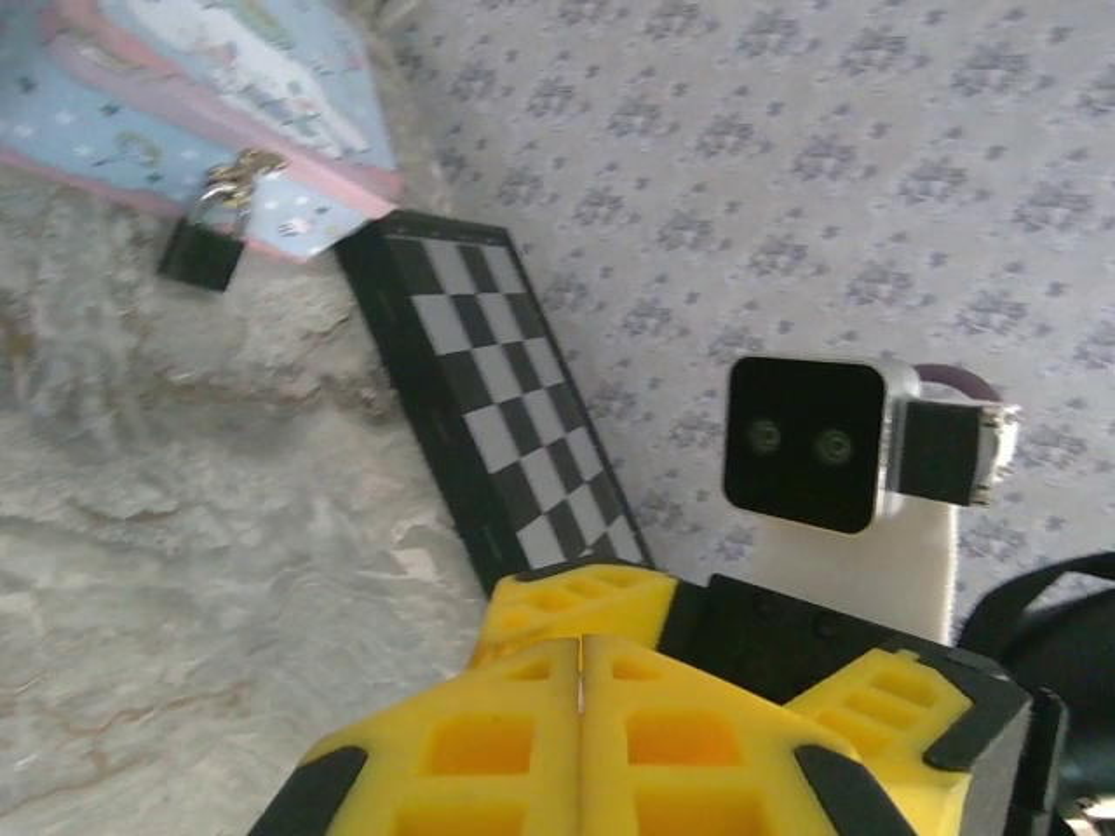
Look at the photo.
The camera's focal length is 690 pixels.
between the checkerboard at [497, 413] and the padlock at [202, 253] which is further from camera
The checkerboard.

How long does the padlock at [202, 253] measure from end to end in cm? Round it.
5 cm.

